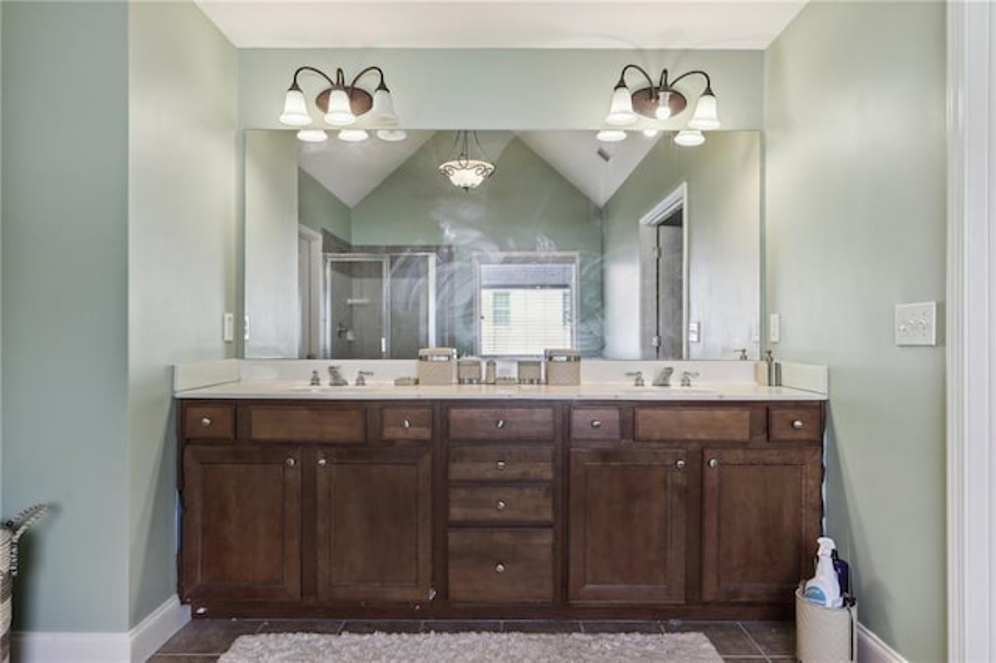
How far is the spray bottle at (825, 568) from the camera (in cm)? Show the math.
Endpoints: (819, 537), (830, 608)
Real size ≈ 21.8 cm
Apparent size = sqrt((830 - 819)^2 + (608 - 537)^2) = 72 px
Focal length ≈ 610 px
Distance from the camera = focal length * real size / apparent size = 610 * 21.8 / 72 = 184.7 cm
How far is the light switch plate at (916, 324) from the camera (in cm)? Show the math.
Endpoints: (915, 302), (915, 347)
Real size ≈ 12.0 cm
Apparent size = 347 - 302 = 45 px
Distance from the camera = focal length * real size / apparent size = 610 * 12.0 / 45 = 162.7 cm
